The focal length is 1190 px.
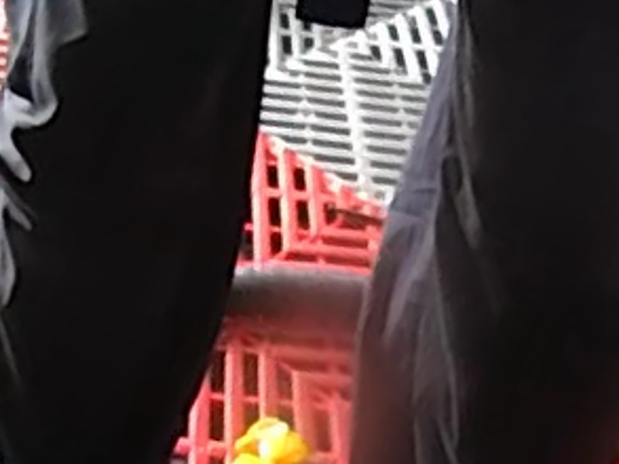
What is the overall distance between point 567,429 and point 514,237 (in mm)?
108

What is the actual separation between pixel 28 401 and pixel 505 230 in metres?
0.277

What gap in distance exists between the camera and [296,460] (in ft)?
3.173

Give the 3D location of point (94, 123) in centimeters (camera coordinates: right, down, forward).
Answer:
(-10.1, -5.1, 54.5)

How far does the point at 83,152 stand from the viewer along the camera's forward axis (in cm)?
55.8

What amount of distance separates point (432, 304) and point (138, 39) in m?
0.238

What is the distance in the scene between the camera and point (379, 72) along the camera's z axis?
154.0cm

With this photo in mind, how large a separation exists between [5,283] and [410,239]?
0.234 metres

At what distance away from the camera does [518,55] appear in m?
0.519

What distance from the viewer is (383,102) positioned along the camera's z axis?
58.01 inches

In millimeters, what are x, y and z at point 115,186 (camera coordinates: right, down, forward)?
(-96, -22, 578)

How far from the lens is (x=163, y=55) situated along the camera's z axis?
21.25 inches

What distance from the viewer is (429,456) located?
2.246 feet

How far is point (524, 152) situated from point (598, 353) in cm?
10.6

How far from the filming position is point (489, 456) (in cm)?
62.7

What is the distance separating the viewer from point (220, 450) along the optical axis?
39.42 inches

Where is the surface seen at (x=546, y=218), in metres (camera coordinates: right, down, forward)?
(0.103, -0.007, 0.546)
